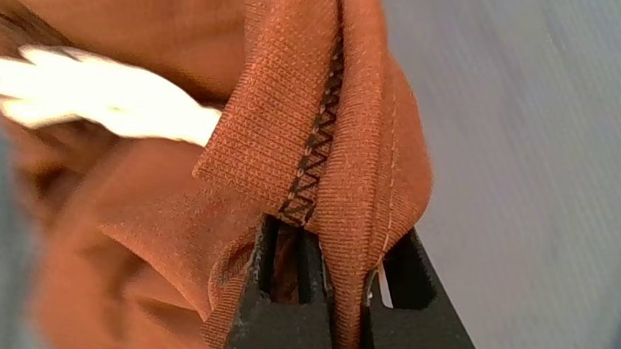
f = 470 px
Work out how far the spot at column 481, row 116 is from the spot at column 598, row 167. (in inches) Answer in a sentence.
It comes to 3.6 inches.

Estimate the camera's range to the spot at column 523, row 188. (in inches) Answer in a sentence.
It's 12.5 inches away.

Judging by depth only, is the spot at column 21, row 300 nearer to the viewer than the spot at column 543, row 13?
Yes

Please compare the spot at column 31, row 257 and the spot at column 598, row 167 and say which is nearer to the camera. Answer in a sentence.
That's the spot at column 31, row 257.

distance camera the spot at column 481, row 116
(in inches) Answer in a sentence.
The spot at column 481, row 116 sits about 12.6 inches away.

